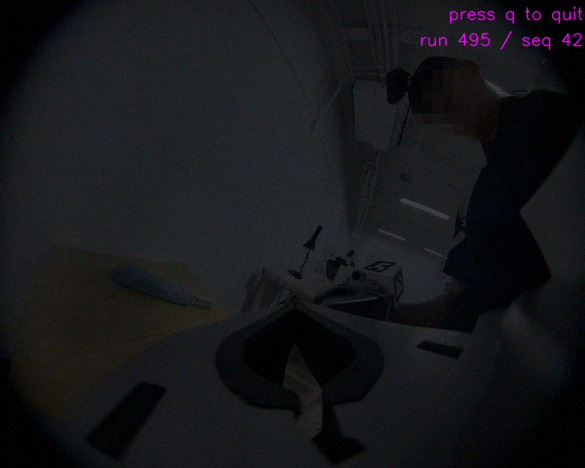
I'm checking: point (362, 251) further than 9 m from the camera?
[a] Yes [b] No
b
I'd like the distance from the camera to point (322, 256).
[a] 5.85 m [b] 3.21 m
b
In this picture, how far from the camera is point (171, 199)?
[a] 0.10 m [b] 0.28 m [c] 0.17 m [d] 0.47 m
d
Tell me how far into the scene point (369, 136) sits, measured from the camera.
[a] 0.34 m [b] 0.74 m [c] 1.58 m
c
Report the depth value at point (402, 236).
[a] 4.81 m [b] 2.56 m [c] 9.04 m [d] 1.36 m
a
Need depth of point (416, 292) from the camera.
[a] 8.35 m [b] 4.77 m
b
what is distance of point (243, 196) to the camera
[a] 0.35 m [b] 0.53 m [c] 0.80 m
c
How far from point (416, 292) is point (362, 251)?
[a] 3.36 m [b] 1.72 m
a
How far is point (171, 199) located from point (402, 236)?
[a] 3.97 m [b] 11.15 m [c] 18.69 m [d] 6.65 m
d
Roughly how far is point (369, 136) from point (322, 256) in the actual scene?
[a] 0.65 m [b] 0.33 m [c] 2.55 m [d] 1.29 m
c
